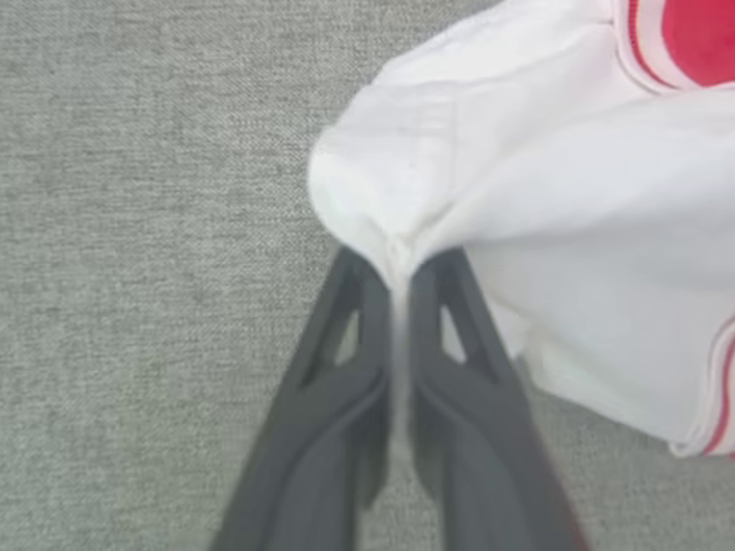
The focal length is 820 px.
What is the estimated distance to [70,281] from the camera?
0.19 meters

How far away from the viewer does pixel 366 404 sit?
0.08 meters

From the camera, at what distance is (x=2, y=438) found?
0.18 metres

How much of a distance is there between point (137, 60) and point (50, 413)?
0.08 m

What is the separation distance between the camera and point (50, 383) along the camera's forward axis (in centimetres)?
18.7

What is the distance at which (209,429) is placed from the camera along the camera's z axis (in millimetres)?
186

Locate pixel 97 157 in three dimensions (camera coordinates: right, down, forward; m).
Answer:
(-0.062, -0.027, 0.192)

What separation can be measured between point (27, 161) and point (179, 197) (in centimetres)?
3.6

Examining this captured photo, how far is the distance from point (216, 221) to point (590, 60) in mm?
91

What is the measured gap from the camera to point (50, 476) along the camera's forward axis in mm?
185

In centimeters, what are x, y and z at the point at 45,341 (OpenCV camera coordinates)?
(-7.0, 1.4, 18.7)

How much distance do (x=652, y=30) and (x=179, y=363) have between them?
132 mm

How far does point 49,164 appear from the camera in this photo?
192 mm

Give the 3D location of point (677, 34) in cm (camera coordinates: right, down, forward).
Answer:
(7.3, -5.7, 18.6)

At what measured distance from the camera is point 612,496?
188 millimetres

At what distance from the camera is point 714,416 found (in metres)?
0.17
